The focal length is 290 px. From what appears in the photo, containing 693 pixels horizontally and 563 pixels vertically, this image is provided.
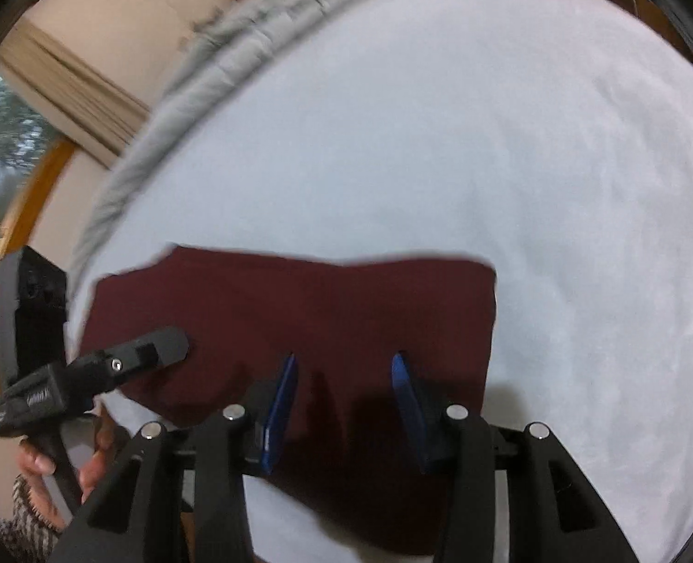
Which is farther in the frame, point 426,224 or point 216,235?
point 216,235

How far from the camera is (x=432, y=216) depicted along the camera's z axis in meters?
0.207

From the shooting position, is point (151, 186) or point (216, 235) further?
point (151, 186)

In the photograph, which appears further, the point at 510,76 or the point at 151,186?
the point at 151,186

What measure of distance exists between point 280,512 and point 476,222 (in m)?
0.268

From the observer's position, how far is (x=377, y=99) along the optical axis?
308mm

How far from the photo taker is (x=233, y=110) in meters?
0.533

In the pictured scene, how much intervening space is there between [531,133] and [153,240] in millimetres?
575

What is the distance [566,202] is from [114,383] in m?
0.351

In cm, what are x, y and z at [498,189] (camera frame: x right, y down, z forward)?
(11.7, -7.2, 18.9)

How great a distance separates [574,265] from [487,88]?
0.229 meters

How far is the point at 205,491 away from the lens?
45mm

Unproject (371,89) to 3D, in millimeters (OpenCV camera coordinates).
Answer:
(35, -265, 325)

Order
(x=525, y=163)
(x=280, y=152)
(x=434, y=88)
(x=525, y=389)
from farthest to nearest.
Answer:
(x=280, y=152) → (x=434, y=88) → (x=525, y=163) → (x=525, y=389)

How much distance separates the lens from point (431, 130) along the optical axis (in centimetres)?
24.6

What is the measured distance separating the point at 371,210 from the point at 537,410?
196 mm

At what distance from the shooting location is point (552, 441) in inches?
2.23

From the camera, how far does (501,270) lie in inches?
6.51

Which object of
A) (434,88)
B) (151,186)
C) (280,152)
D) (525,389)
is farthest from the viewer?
(151,186)

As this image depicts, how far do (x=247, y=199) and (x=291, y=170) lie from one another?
6.7 centimetres

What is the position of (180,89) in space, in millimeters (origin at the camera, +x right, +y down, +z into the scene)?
(-612, -727, 740)

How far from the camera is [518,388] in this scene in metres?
0.131

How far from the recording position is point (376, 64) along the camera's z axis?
0.356m
